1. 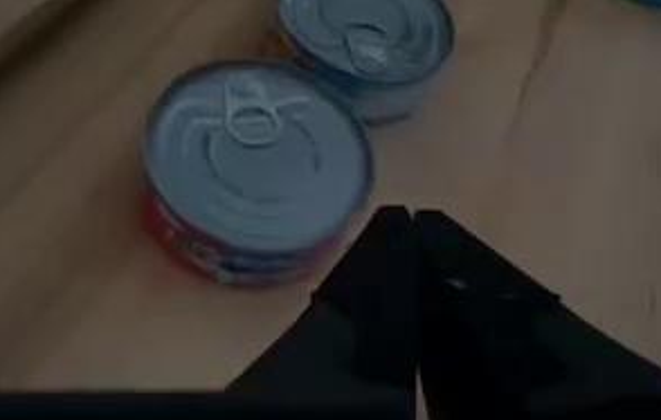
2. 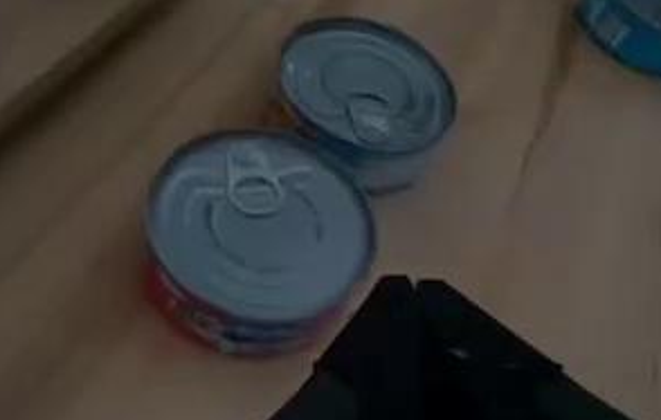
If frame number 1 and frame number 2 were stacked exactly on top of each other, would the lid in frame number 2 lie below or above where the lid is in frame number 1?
below
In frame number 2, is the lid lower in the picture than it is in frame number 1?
yes
